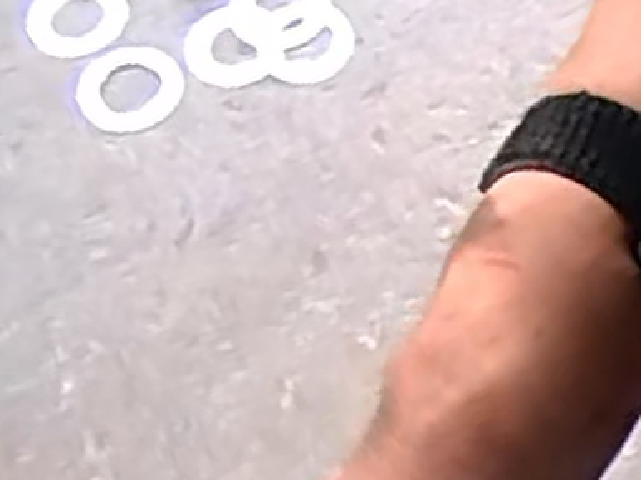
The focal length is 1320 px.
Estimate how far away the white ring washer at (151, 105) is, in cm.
54.2
